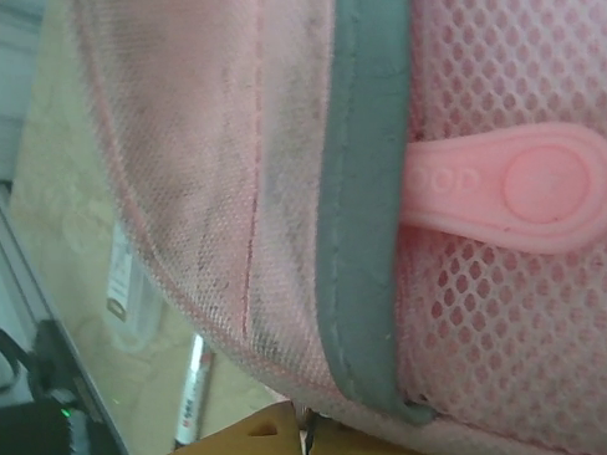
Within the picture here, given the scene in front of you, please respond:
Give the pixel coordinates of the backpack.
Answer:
[197, 142]

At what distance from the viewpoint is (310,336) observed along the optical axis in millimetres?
67

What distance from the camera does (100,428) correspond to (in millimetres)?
323

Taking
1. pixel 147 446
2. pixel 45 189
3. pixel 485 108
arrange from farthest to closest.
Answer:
pixel 45 189 > pixel 147 446 > pixel 485 108

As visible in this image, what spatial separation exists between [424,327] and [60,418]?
1.109 ft

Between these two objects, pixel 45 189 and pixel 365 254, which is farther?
pixel 45 189

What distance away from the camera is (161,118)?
8.1cm

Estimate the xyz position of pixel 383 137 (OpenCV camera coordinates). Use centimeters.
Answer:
(1.0, -1.1, 6.3)

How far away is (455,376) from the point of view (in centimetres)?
6.2

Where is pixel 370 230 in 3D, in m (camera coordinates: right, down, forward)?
(0.009, 0.000, 0.063)

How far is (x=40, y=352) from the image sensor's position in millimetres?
387

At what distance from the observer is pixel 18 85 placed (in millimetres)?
477

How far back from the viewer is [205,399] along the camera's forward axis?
24.2cm

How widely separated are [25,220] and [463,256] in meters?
0.478

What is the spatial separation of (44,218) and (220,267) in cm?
40.0

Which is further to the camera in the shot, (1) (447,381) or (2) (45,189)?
(2) (45,189)

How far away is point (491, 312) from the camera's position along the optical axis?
0.061 m

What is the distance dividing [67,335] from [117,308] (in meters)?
0.138
